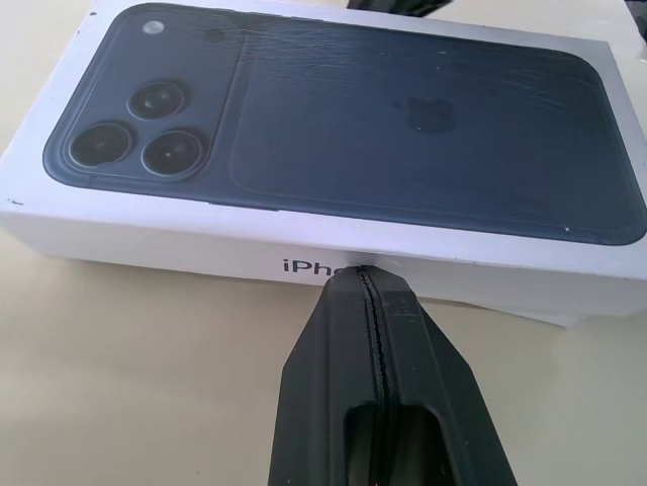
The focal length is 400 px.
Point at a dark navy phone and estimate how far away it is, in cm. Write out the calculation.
Position in the image: (218, 106)
Endpoints: (75, 91), (624, 151)
Size in the image = sqrt((624 - 75)^2 + (151 - 91)^2) = 552 px
Real size ≈ 15.0 cm
Depth = focal length * real size / size in the image = 400 * 15.0 / 552 = 10.9 cm
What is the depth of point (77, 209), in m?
0.090
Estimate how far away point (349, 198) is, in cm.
9.4
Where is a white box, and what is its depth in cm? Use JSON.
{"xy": [560, 278], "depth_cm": 9.1}
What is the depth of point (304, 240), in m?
0.088
